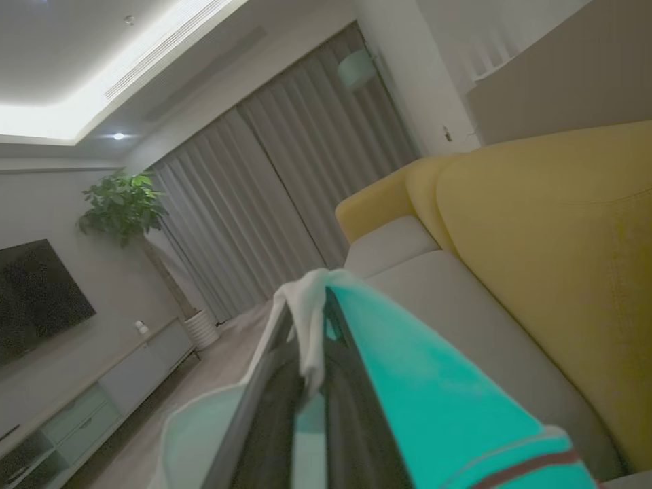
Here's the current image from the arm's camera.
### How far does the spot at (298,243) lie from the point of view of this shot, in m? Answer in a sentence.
The spot at (298,243) has a depth from the camera of 3.92 metres.

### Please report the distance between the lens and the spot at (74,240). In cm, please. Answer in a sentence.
Along the camera's viewing axis, the spot at (74,240) is 288 centimetres out.

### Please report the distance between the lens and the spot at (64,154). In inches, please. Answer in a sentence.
From the viewpoint of this photo, the spot at (64,154) is 127 inches away.

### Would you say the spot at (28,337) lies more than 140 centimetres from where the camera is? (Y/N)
Y

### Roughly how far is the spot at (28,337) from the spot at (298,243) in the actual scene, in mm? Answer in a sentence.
The distance from the spot at (28,337) to the spot at (298,243) is 2579 millimetres.

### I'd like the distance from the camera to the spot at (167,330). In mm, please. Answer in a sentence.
Measured from the camera, the spot at (167,330) is 2921 millimetres away.

